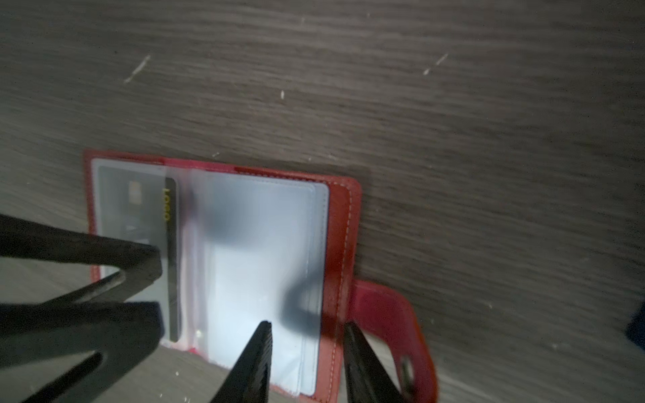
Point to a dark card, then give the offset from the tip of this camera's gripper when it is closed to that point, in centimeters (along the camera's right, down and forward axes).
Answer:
(139, 209), offset (-9.2, -4.7, 2.3)

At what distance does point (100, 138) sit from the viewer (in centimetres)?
13.0

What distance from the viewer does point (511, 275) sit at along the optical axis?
8.2cm

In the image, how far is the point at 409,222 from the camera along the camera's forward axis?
0.294 ft

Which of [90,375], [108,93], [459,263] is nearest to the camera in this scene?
[90,375]

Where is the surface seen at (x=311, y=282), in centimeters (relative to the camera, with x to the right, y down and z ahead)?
(-0.2, 3.3, 9.9)

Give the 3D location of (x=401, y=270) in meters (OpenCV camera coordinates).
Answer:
(0.036, 0.026, 0.093)

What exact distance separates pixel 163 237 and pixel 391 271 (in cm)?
11.3

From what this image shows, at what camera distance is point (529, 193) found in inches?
3.02

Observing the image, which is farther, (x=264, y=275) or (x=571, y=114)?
(x=264, y=275)

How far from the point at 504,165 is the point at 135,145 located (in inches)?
6.71

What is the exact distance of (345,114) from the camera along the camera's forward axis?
89 millimetres

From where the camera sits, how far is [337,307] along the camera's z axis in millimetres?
98

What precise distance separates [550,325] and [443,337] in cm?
3.6

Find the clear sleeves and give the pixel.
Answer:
[258, 226]

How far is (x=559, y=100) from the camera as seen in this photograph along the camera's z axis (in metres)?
0.071

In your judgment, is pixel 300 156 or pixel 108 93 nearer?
pixel 300 156

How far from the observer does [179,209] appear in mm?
111

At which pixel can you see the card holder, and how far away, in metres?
(340,244), 0.095 metres

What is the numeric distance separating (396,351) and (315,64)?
10.8 cm
